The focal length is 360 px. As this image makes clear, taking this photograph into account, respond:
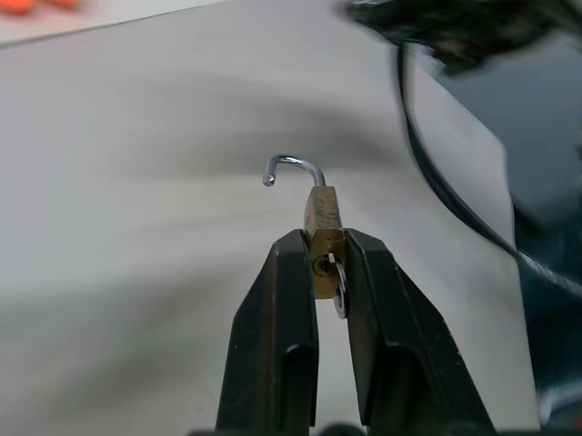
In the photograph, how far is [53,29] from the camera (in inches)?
7.79

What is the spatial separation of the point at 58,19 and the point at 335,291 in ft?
0.747

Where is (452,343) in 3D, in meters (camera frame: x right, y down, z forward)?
(0.029, 0.023, 0.064)

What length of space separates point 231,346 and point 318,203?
50mm

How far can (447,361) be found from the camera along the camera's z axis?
2.42 inches

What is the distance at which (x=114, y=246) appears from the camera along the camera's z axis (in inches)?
5.89

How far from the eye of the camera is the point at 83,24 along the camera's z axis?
8.40 inches

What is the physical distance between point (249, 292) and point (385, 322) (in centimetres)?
2.7

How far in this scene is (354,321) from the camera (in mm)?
78

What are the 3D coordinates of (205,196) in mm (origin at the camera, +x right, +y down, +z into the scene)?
(-47, -12, 192)

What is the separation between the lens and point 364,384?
0.070m

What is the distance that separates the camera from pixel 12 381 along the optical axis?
0.109 metres

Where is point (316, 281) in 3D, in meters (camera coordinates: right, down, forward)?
(0.007, 0.017, 0.097)

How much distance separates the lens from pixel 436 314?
6.9 cm

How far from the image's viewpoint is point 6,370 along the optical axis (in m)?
0.110

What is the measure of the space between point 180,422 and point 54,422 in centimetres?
3.9
